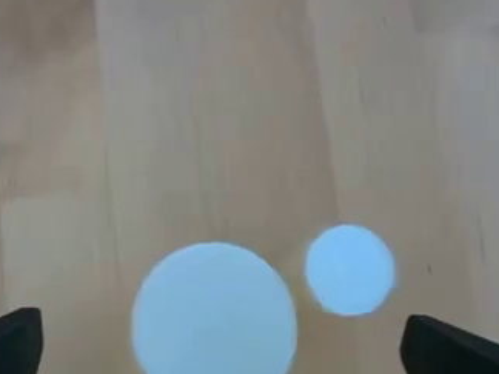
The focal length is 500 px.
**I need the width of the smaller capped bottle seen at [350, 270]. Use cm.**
2.6 centimeters

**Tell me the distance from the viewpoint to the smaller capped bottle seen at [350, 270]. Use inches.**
5.6 inches

